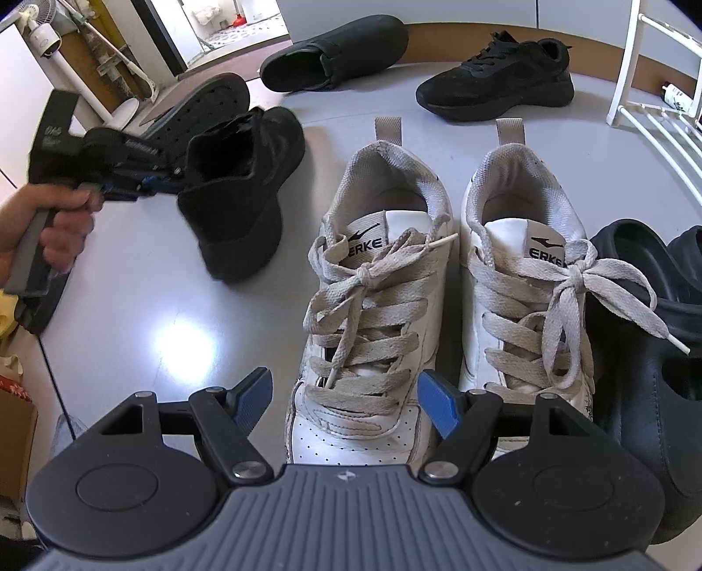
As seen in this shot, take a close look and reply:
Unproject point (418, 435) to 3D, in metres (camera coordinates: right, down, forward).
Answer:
(0.040, 0.077, 0.169)

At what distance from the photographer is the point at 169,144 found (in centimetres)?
46.0

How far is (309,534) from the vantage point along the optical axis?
41 mm

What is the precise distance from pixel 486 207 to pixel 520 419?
6.99 inches

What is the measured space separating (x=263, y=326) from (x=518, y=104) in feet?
1.569

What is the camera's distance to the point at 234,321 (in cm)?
31.0

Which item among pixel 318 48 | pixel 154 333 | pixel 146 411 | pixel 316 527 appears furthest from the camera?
pixel 318 48

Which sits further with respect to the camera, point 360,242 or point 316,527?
point 360,242

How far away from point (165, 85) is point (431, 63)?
3.789 ft

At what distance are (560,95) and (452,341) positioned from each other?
44.4cm

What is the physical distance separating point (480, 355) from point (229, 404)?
0.412 feet

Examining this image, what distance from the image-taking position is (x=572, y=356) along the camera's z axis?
0.434ft

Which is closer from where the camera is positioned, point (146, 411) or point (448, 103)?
point (146, 411)

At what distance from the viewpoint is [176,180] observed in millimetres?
268

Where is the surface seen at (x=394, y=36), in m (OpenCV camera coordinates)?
(0.081, -0.455, 0.428)

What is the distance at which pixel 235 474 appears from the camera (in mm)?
54

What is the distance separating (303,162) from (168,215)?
230mm

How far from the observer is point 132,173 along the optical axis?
0.760 ft

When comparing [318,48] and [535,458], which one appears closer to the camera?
[535,458]

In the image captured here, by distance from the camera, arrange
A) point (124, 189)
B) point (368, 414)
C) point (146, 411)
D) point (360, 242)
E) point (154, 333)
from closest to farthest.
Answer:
point (146, 411), point (368, 414), point (360, 242), point (124, 189), point (154, 333)

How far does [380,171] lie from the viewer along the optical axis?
0.753 ft

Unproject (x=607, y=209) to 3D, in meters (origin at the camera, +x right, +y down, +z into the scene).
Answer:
(0.288, -0.098, 0.267)

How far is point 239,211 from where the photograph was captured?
28.1 centimetres
